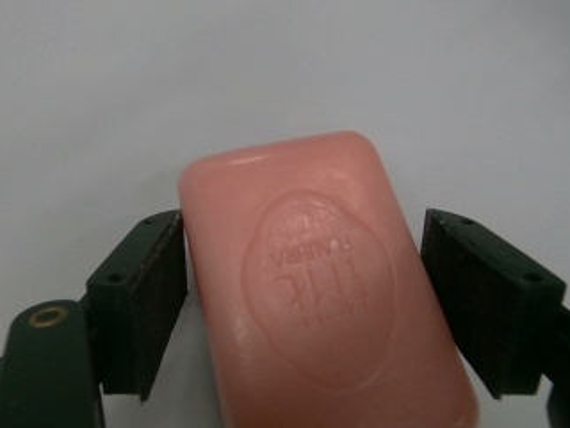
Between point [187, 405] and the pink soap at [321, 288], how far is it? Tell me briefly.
Estimated: 4.9 cm.

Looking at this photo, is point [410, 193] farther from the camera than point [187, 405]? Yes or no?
yes

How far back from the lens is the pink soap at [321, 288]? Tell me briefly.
Depth: 8.4 cm.

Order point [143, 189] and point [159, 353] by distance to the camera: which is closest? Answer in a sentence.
Point [159, 353] is in front.

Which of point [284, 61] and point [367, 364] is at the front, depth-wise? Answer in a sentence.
The closer one is point [367, 364].

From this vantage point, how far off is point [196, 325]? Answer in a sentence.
I'd estimate 10.4 cm.

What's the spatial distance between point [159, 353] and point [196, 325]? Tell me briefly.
approx 2.9 cm

